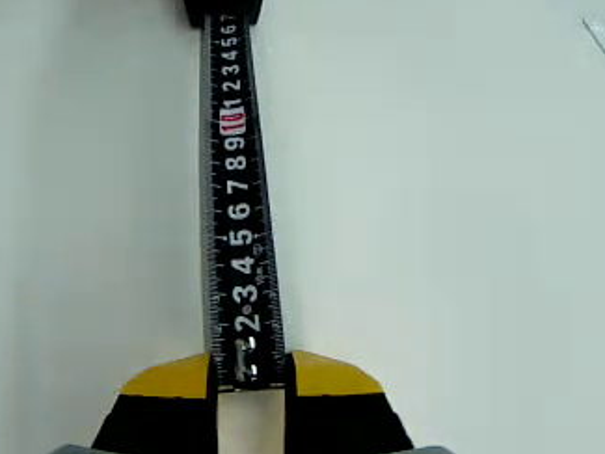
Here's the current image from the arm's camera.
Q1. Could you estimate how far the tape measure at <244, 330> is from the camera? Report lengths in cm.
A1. 11.7 centimetres

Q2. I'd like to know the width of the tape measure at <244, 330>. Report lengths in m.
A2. 0.022 metres

